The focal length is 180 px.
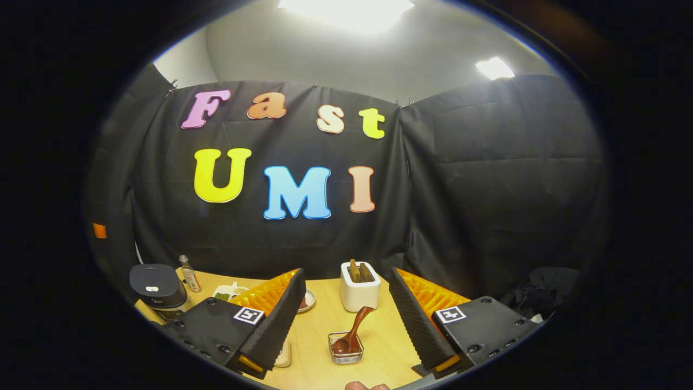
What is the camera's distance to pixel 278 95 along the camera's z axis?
85.2 cm

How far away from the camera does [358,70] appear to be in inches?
42.84

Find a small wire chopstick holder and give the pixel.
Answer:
(346, 351)

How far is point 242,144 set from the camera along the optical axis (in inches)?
30.96

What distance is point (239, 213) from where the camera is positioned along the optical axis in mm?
784

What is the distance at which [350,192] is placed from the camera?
104.1 cm

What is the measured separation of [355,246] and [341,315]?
22.73 inches

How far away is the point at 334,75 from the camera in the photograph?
104.2 cm

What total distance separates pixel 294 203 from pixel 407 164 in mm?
849

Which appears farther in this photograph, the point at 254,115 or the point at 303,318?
the point at 254,115

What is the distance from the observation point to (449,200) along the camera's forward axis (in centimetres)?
90.3

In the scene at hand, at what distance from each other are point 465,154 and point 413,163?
44.3 centimetres

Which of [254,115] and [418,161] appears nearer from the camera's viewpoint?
[254,115]

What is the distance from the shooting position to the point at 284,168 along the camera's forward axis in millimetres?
880

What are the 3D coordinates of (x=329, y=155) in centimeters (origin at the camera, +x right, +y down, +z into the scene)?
(-9.7, -29.3, 99.2)

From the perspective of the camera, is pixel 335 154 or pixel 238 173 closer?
pixel 238 173

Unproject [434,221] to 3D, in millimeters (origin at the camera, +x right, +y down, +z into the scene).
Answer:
(555, 161, 988)

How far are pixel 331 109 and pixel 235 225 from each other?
972 mm
